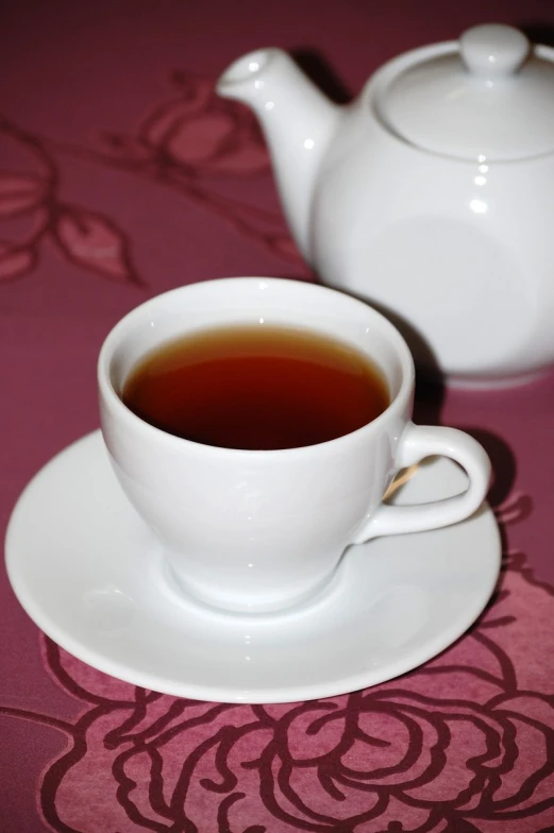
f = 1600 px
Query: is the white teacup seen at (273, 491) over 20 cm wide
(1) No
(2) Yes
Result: 1
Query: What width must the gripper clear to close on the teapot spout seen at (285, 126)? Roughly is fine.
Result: 3 cm
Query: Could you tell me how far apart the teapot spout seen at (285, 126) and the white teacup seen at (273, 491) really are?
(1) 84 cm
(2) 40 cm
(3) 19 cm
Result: 3
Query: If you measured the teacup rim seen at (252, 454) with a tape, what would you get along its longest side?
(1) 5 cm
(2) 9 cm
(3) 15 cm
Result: 2
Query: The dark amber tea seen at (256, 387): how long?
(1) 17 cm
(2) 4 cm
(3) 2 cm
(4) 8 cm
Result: 4
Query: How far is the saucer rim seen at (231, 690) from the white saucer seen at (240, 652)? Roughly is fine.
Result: 2 cm
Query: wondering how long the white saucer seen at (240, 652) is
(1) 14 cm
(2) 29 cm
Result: 1
